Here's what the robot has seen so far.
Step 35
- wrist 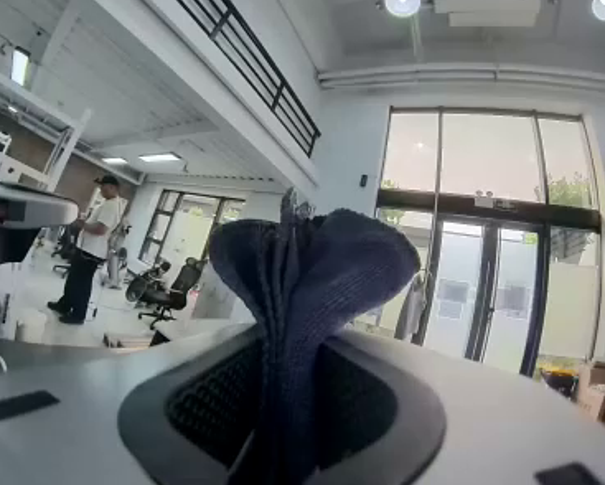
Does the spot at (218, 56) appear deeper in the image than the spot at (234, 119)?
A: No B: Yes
A
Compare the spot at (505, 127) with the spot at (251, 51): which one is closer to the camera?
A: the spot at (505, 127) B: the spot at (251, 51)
B
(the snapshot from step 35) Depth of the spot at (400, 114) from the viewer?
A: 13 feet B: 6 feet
A
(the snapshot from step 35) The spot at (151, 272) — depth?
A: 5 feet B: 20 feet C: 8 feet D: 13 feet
D
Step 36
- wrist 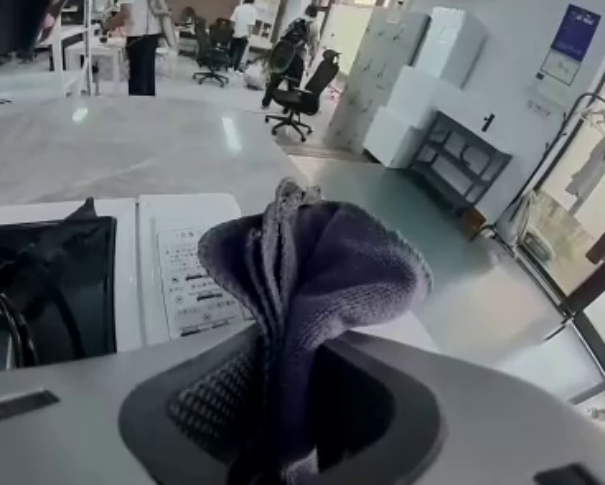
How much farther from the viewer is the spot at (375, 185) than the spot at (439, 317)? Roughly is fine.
3 feet.
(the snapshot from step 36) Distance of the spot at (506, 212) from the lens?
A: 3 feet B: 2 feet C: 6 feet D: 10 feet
C
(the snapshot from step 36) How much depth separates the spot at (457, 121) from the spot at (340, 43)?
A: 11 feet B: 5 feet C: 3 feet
B
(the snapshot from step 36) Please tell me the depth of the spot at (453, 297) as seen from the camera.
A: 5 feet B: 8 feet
A
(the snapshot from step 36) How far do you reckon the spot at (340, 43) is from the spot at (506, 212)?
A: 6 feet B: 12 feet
B
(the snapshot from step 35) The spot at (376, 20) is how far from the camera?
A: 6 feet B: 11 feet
B
